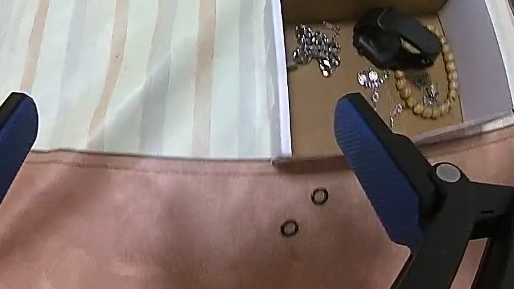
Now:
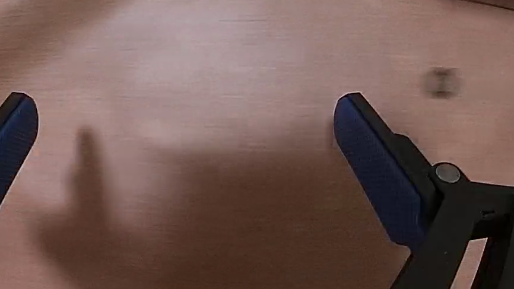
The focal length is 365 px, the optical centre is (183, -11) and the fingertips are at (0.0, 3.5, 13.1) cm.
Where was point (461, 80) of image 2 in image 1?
[302, 222]
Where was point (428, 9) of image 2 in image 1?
[277, 185]
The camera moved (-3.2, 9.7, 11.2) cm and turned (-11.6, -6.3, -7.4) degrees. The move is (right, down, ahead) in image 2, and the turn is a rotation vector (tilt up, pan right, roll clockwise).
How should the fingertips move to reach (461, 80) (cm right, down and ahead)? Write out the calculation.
Match in image 1: (302, 222)
Lens distortion: too large to triangulate
Estimated depth ~ 12.8 cm
Right of the camera ~ 12.8 cm
Down from the camera ~ 4.2 cm
Offset = (right, down, depth) - fingertips = (12.8, 4.2, 12.8) - (0.0, 3.5, 13.1) = (12.8, 0.7, -0.3) cm
Would closing now pinch that exact spot? no
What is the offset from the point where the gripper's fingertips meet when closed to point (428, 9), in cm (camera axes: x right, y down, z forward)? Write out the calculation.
Match in image 1: (277, 185)
Lens distortion: too large to triangulate
Estimated depth ~ 14.3 cm
Right of the camera ~ 11.4 cm
Down from the camera ~ 1.0 cm
Offset = (right, down, depth) - fingertips = (11.4, 1.0, 14.3) - (0.0, 3.5, 13.1) = (11.4, -2.5, 1.2) cm
Would closing now pinch that exact spot? no
